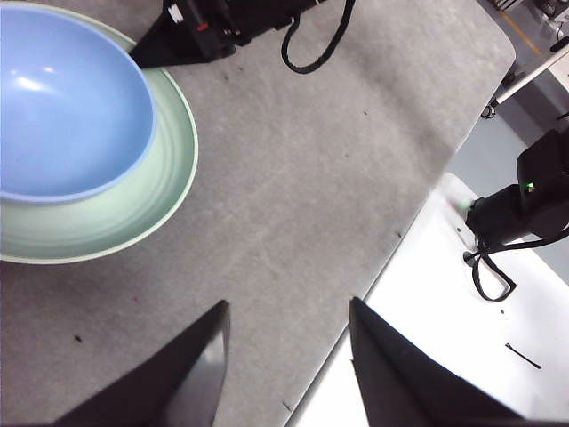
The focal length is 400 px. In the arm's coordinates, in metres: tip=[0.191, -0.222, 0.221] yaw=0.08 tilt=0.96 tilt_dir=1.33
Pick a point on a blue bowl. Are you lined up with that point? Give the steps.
Blue bowl: at (77, 113)
Where the gripper would land if lowered vertically: (173, 391)
Offset right in the image ≈ -0.104 m
Offset up in the image ≈ 0.181 m
Image right, in the arm's axes = (cos(yaw), sin(yaw)) = (cos(0.08), sin(0.08)) = (0.997, 0.080)
Image up, in the arm's axes = (-sin(yaw), cos(yaw)) = (-0.080, 0.997)
Move = offset right · image right + offset up · image up = -0.104 · (0.997, 0.080) + 0.181 · (-0.080, 0.997) = (-0.118, 0.172) m
New position = tip + move = (0.191, -0.222) + (-0.118, 0.172) = (0.073, -0.050) m
Distance to move = √((-0.118)² + 0.172²) = 0.209 m
Lined up (within 0.02 m)? 0.209 ≥ 0.02, so no
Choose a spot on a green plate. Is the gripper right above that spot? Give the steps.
Green plate: at (90, 229)
Where the gripper would land if lowered vertically: (173, 391)
Offset right in the image ≈ -0.076 m
Offset up in the image ≈ 0.095 m
Image right, in the arm's axes = (cos(yaw), sin(yaw)) = (cos(0.08), sin(0.08)) = (0.997, 0.080)
Image up, in the arm's axes = (-sin(yaw), cos(yaw)) = (-0.080, 0.997)
Move = offset right · image right + offset up · image up = -0.076 · (0.997, 0.080) + 0.095 · (-0.080, 0.997) = (-0.083, 0.089) m
New position = tip + move = (0.191, -0.222) + (-0.083, 0.089) = (0.108, -0.133) m
Distance to move = √((-0.083)² + 0.089²) = 0.122 m
Lined up (within 0.02 m)? 0.122 ≥ 0.02, so no
